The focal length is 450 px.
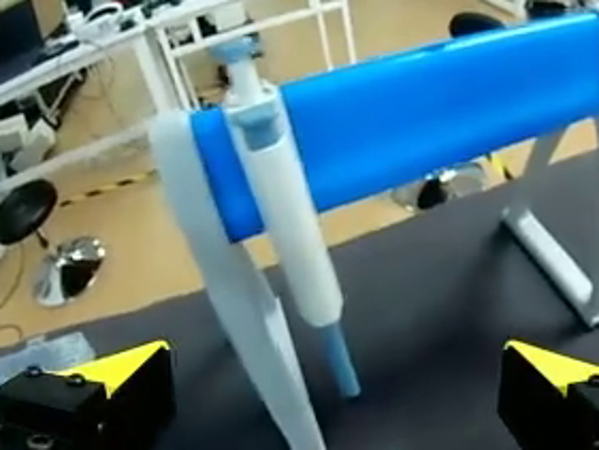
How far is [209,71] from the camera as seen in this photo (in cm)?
285.3

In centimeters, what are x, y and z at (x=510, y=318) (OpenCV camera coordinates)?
(19.3, 9.1, 38.2)

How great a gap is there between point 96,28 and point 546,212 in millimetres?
1559

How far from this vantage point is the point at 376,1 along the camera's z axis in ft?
10.613

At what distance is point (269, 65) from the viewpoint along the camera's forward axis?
106.62 inches

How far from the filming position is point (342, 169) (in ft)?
0.763

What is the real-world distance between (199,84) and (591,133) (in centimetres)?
225.9

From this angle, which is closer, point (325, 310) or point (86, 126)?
point (325, 310)

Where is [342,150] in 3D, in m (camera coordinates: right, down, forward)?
(0.022, -0.038, 0.228)

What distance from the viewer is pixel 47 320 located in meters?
1.559

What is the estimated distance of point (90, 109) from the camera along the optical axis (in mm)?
2923

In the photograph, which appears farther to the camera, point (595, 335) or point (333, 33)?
point (333, 33)

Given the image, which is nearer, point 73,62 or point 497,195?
point 497,195

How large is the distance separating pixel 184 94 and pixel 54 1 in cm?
208.0

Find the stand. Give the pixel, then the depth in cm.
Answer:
(440, 109), 22.7 cm

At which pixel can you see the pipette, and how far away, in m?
[286,227], 0.206 m

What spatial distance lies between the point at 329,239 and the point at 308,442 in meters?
1.259

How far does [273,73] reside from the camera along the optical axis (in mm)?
2601

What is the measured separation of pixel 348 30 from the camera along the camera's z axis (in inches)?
66.50
